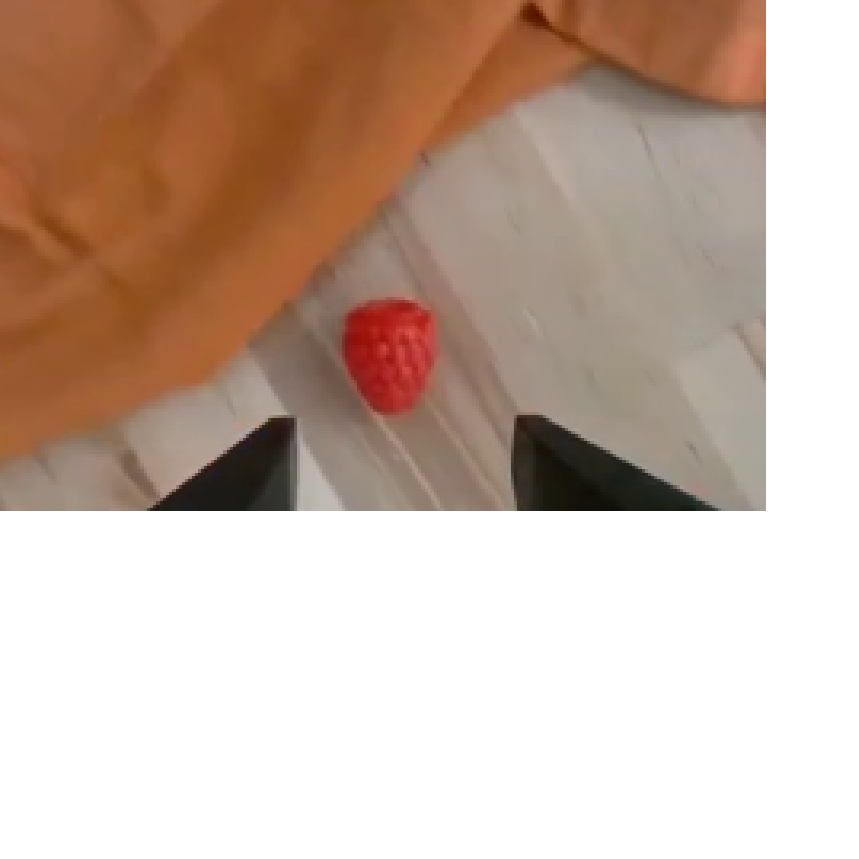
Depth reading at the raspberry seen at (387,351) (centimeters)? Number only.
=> 15.7
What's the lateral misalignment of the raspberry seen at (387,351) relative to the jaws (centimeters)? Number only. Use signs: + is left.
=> 0.2
